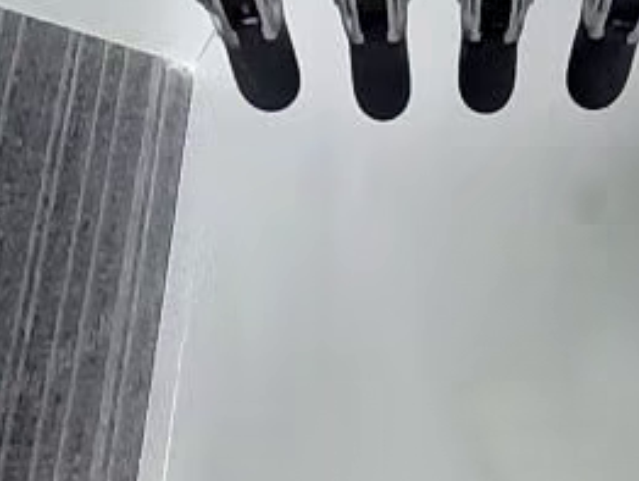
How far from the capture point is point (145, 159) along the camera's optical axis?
705mm

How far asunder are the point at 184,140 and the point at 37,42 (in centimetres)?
14.2

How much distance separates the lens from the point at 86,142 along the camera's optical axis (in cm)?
69.2

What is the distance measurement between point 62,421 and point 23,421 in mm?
26

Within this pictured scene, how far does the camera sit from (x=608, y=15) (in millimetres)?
131

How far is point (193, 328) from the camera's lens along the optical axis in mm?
570

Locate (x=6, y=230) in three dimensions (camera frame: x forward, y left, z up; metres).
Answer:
(0.650, 0.242, 0.010)

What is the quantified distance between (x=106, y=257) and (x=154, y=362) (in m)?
0.097

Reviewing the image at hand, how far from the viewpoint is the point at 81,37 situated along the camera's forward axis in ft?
2.318

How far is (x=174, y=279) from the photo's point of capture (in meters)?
0.689

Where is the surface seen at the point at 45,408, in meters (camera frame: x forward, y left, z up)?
(0.629, 0.204, -0.127)

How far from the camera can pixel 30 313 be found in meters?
0.643

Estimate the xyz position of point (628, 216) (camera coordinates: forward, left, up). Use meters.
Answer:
(0.208, -0.091, 0.007)

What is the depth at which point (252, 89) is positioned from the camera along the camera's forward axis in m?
0.167

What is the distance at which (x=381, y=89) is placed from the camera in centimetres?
17.5
